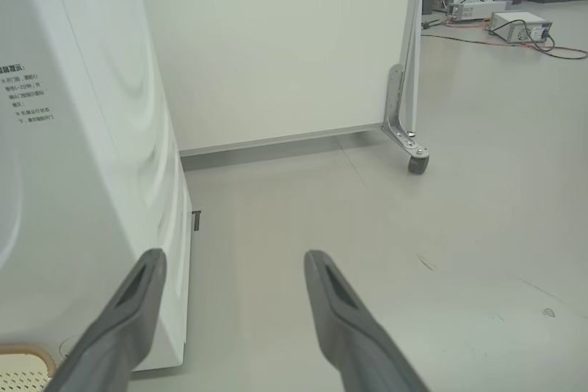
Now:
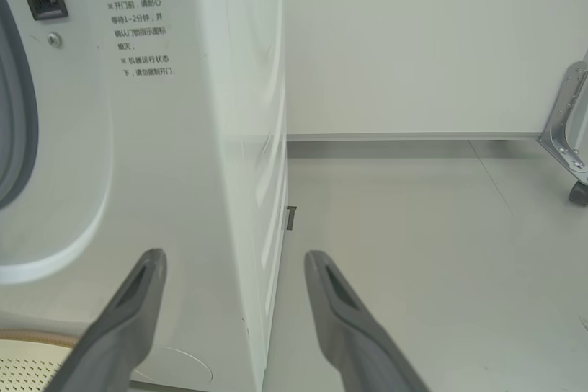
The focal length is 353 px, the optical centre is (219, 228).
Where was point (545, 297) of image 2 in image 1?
[393, 247]
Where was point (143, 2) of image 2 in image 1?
[25, 77]
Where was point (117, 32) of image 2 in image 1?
[10, 96]
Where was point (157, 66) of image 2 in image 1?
[42, 115]
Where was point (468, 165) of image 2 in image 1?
[334, 156]
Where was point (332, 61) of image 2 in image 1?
[210, 85]
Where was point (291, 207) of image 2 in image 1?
[196, 211]
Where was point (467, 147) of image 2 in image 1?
[333, 141]
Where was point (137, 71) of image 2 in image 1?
[28, 119]
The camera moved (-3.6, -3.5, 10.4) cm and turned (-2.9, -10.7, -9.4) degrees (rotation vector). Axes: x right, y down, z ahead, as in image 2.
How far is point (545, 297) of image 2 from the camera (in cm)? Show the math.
Match in image 1: (393, 247)
Lens distortion: too large to triangulate
Estimated depth ≈ 50.7 cm
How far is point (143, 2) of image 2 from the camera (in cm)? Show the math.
Match in image 1: (25, 77)
Lens distortion: small
Without the rotation = (25, 77) rotated by (2.9, 10.7, 9.4) degrees = (126, 44)
Parallax in y = 44 - 2 = 42 px
Pixels from centre = 44 - 228 = -184 px
Depth = (focal length × move down - pixels from centre × move ahead) / parallax = (353 × (-3.5) - (-184) × 10.4) / 42 = (-1235.5 - (-1913.6)) / 42 = 678.1 / 42 = 16.1 cm
